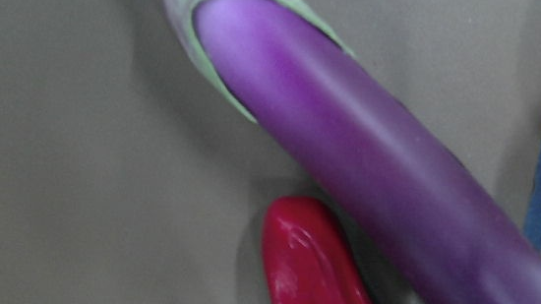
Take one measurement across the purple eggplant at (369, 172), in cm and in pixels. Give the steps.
Real span: about 3.5 cm
Endpoints: (337, 201), (423, 126)
Span in pixels = sqrt((423 - 337)^2 + (201 - 126)^2) = 114 px
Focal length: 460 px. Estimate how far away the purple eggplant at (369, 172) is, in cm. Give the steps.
Distance = focal length * real span / span in pixels = 460 * 3.5 / 114 = 14.1 cm
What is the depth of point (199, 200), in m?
0.163
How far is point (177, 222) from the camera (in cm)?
16.3
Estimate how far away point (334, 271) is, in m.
0.148
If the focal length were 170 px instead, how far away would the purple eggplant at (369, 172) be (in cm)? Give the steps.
Distance = focal length * real span / span in pixels = 170 * 3.5 / 114 = 5.2 cm
